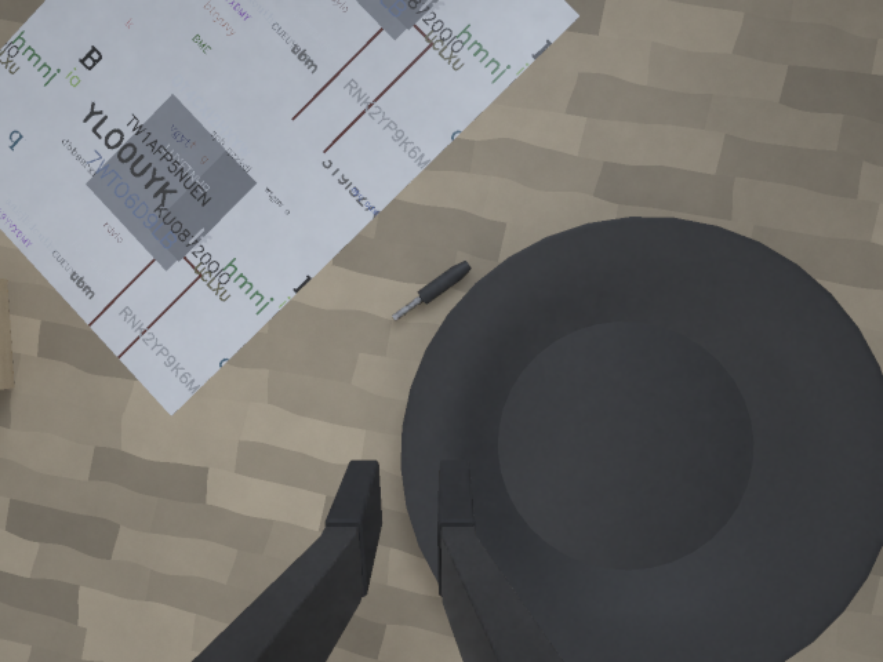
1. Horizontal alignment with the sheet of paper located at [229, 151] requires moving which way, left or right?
Left
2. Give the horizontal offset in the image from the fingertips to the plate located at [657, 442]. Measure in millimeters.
Right 114 mm
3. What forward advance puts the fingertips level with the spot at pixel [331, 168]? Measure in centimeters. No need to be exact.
~14 cm
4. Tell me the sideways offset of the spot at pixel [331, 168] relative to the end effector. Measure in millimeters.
Left 51 mm
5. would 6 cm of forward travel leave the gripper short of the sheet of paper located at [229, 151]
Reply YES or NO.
YES
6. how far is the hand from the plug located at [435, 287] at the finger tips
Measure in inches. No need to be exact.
~5 in
